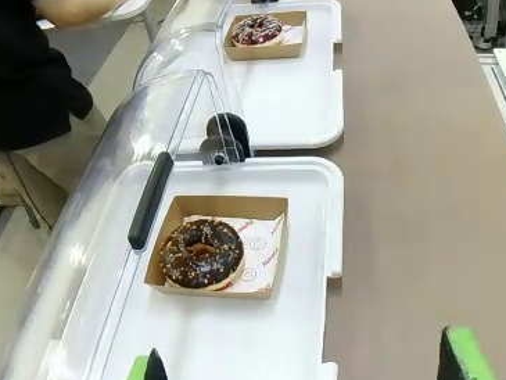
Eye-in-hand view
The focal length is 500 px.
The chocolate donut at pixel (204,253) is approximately 0.09 meters in width.
